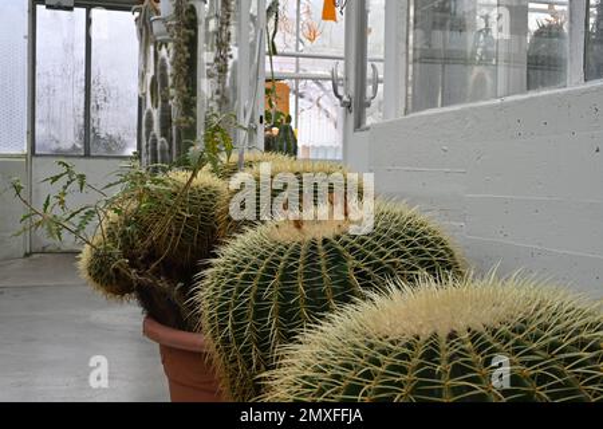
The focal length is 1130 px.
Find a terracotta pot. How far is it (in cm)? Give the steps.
Position in the image: (184, 363)
Opposite edges: (148, 317), (209, 401)
Size in the image = √((209 - 148)² + (401 - 317)²) = 104 px
Physical size ≈ 30.4 cm
Distance from the camera = focal length · physical size / size in the image = 1130 · 30.4 / 104 = 330.3 cm
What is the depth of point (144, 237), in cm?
338.8
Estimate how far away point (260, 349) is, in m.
2.88
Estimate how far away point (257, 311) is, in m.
2.88
